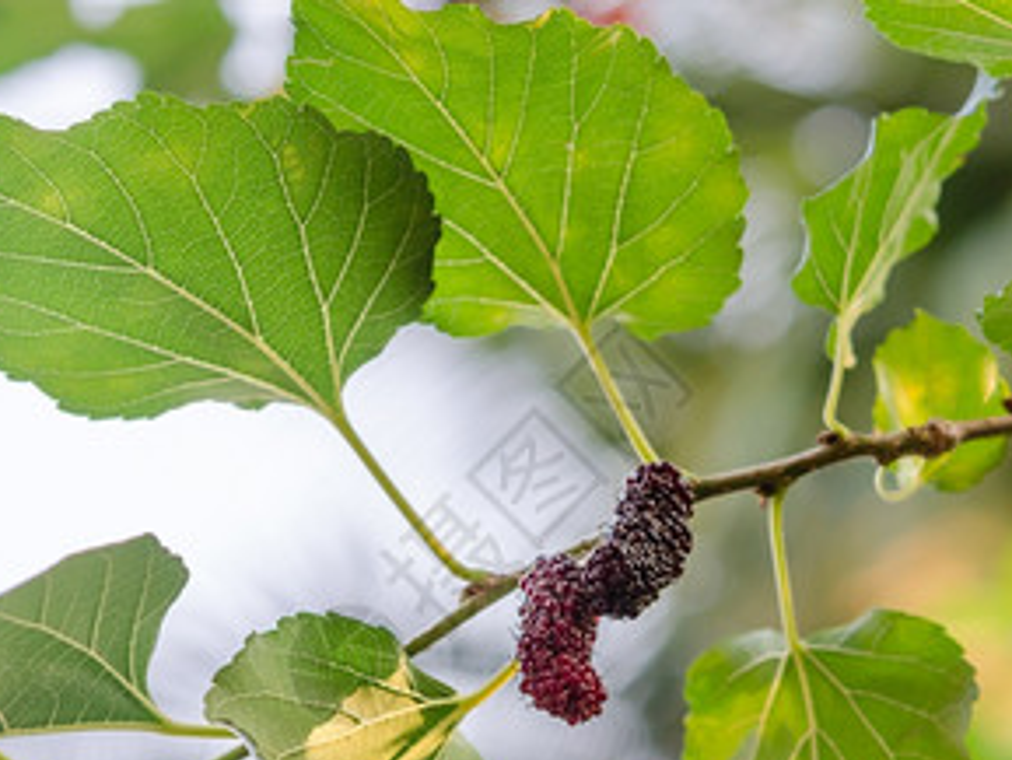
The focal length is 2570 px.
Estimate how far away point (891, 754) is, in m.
0.392
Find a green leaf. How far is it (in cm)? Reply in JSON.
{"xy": [173, 250], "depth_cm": 34.4}
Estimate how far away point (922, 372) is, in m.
0.420
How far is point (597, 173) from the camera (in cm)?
36.8
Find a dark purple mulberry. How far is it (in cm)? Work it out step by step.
Location: (558, 642)
Opposite edges: (548, 558), (572, 723)
Apparent size = √((572 − 548)² + (723 − 558)²) = 167 px
True size ≈ 2.2 cm
Distance from the camera = focal length × true size ÷ apparent size = 2570 × 2.2 ÷ 167 = 33.9 cm
